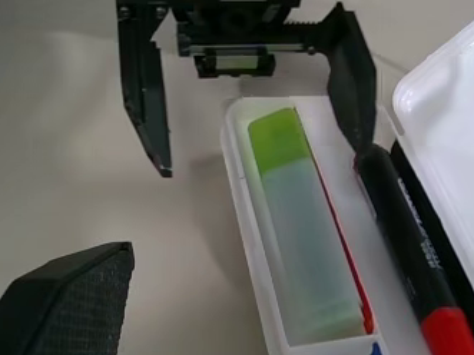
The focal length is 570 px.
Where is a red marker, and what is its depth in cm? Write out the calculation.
Position in the image: (447, 332)
Edges: (404, 281), (440, 265)
Apparent span = √((440 − 404)² + (281 − 265)²) = 39 px
True span ≈ 1.6 cm
Depth = focal length × true span / apparent span = 570 × 1.6 / 39 = 23.4 cm
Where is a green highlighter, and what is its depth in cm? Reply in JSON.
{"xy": [320, 294], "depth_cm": 23.0}
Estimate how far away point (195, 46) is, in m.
0.258
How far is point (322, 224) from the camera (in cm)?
24.1
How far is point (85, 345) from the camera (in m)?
0.078
